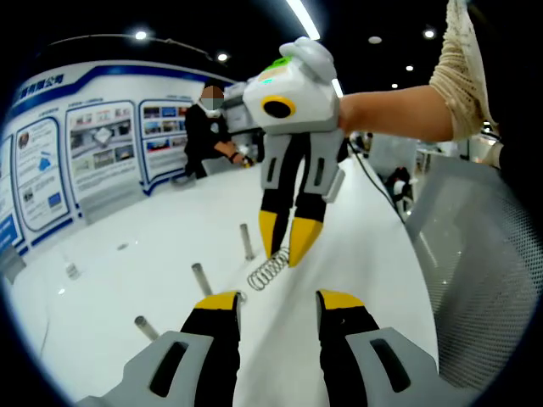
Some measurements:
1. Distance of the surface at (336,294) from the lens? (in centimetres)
9.1 cm.
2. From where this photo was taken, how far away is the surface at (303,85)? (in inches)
4.2 in.
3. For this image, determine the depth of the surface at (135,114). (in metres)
1.503 m.
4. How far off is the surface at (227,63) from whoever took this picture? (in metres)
2.739 m.
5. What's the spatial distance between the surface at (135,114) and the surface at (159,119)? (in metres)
0.397 m.
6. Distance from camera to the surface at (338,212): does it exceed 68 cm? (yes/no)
No.
